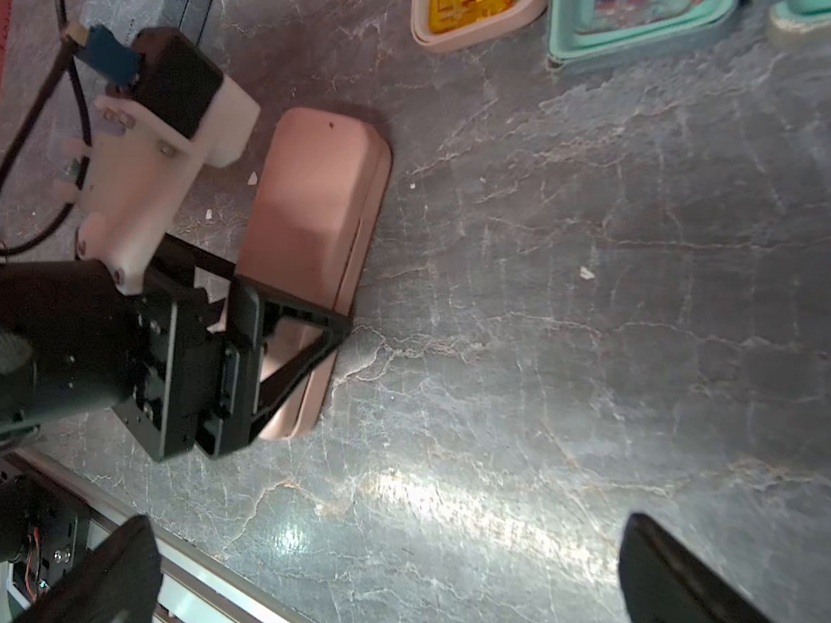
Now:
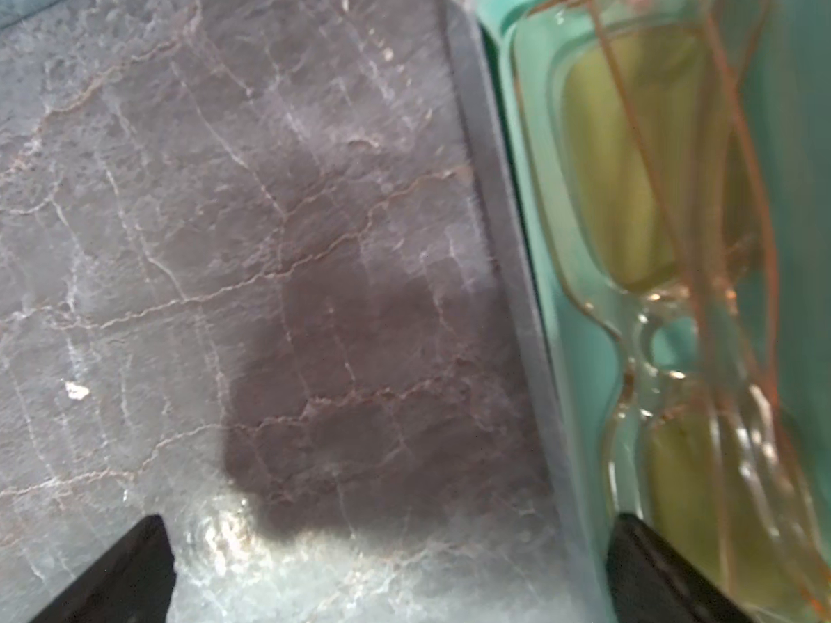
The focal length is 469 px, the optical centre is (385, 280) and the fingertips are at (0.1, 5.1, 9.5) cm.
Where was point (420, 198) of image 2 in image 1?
out of view
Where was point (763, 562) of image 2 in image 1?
out of view
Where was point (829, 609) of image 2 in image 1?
out of view
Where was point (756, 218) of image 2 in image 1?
out of view
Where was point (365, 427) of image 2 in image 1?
[792, 371]
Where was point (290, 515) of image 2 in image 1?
[704, 404]
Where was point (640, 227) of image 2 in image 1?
out of view
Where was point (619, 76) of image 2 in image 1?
out of view
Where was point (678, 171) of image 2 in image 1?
out of view
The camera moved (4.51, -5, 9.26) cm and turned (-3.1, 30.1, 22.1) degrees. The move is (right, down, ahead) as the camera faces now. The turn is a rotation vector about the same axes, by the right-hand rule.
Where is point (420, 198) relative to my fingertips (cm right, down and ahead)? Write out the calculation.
In image 1: out of view, so can't triangulate
Estimated depth ≈ 10.9 cm
Right of the camera = (x − centre x) × depth / focal length = (420 − 385) × 10.9 / 469 = 0.8 cm
Down from the camera = (y − centre y) × depth / focal length = (198 − 280) × 10.9 / 469 = -1.9 cm
Offset = (right, down, depth) − fingertips = (0.8, -1.9, 10.9) − (0.1, 5.1, 9.5) = (0.7, -7.0, 1.4) cm
Between the fingers? no
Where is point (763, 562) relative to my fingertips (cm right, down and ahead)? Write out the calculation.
In image 1: out of view, so can't triangulate
Estimated depth ≈ 10.1 cm
Right of the camera ≈ 8.2 cm
Down from the camera ≈ 5.7 cm
Offset = (right, down, depth) − fingertips = (8.2, 5.7, 10.1) − (0.1, 5.1, 9.5) = (8.1, 0.6, 0.6) cm
Between the fingers? no
